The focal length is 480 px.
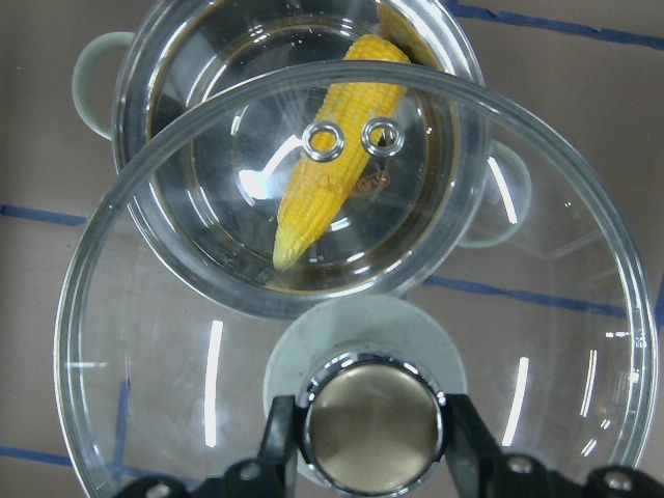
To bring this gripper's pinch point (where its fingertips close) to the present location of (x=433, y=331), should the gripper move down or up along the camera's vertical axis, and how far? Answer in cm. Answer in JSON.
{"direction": "up", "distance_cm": 3.1}

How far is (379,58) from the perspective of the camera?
33.9 centimetres

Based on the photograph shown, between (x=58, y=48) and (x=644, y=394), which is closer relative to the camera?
(x=644, y=394)

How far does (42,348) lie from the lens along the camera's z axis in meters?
0.461

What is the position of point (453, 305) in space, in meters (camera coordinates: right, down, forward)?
(0.107, 0.055, 0.444)

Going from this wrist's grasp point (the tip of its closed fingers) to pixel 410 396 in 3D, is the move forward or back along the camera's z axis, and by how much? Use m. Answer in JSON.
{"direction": "back", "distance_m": 0.020}

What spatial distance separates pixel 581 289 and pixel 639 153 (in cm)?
13.2

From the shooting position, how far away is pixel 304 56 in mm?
386

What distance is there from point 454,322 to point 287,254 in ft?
0.615

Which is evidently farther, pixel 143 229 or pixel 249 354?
pixel 249 354

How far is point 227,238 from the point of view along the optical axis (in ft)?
1.117

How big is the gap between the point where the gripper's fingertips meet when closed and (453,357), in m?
0.036

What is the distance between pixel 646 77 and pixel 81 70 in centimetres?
45.2

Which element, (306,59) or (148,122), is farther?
(306,59)

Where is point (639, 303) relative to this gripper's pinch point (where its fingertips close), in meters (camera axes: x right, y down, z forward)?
(0.111, -0.037, 0.033)

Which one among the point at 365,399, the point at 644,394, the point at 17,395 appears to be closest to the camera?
the point at 365,399

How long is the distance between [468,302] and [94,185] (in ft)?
1.188

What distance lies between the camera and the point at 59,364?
0.613ft

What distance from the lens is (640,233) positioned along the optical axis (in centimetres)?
43.3

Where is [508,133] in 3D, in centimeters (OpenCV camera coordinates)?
(7.2, -4.8, 20.3)

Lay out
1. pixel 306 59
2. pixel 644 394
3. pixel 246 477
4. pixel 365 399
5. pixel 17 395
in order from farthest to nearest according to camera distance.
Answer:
pixel 17 395
pixel 306 59
pixel 644 394
pixel 365 399
pixel 246 477

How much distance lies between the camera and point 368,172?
0.342 meters

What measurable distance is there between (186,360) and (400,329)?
0.310 meters

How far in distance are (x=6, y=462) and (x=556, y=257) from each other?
571 mm

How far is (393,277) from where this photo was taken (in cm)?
33.9

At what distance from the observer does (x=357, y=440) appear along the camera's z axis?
0.456ft

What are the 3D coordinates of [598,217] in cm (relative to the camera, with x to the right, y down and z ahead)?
(10.6, -1.2, 19.6)
